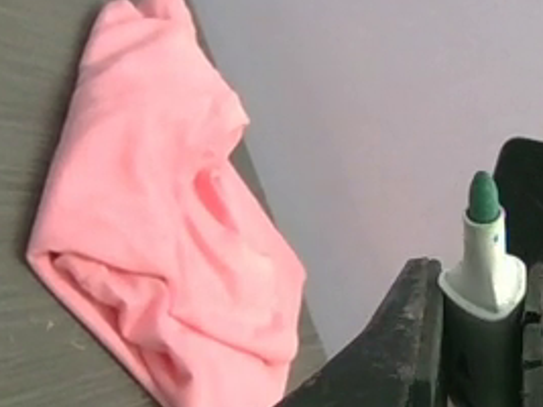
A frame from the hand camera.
Distance from camera: which is greater, point (x=234, y=180) or point (x=116, y=346)? Tell me briefly.
Point (x=234, y=180).
Distance from camera: which is greater, point (x=277, y=1) or point (x=145, y=351)? Tell me briefly.
Point (x=277, y=1).
Camera distance of point (x=428, y=243)? Use mm. Tell me briefly.
Somewhere near 686 millimeters.
In this picture, how far from the camera is point (x=324, y=200)? Use mm. Tell me briefly.
That's 720 millimeters.
How far off is point (x=340, y=332) from whoever took this picture? Use mm. Tell me briefly.
It's 704 millimeters away.
How far would I have to move to get from point (x=145, y=351) to point (x=234, y=180) in a straight line? Use mm. Tell me briefly.
The distance is about 187 millimeters.
Point (x=324, y=200) to point (x=116, y=346), how far? Use mm. Tell me briefly.
Somewhere around 298 millimeters.
